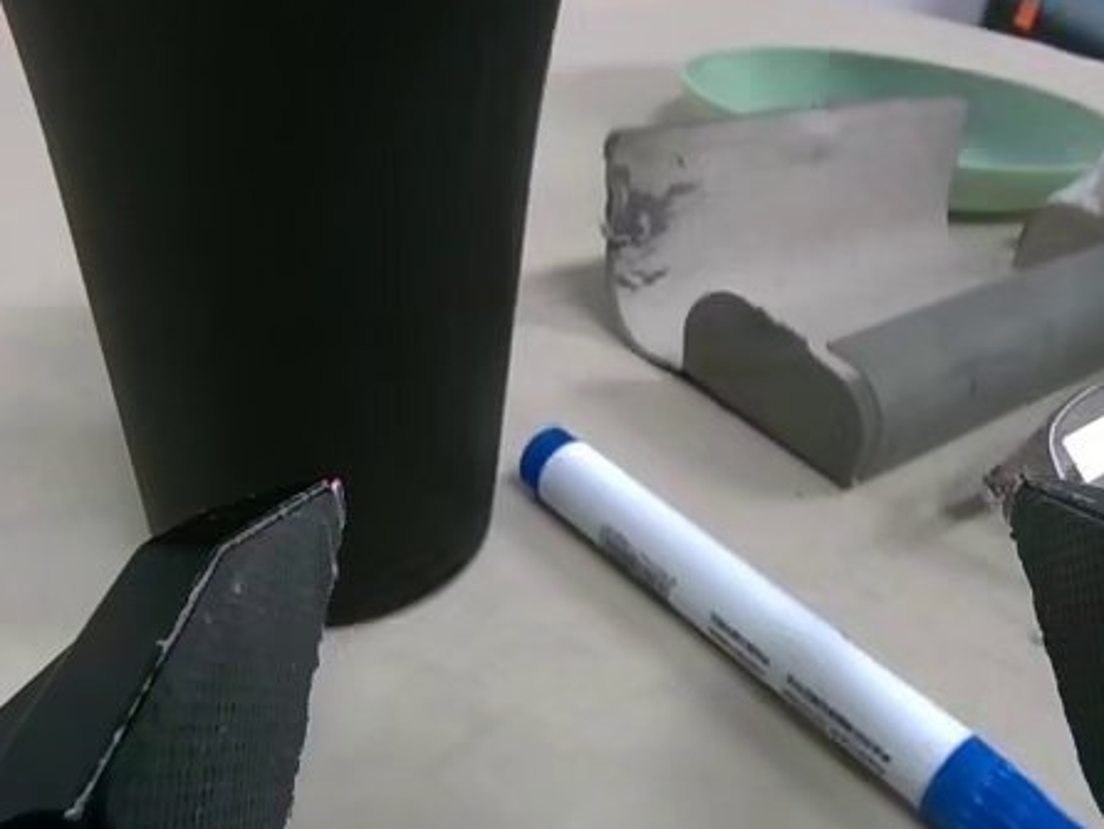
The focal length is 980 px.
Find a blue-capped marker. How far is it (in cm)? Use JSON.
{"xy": [964, 785], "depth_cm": 12.6}
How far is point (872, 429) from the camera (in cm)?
19.3
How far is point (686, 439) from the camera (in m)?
0.21
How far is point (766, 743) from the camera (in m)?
0.14
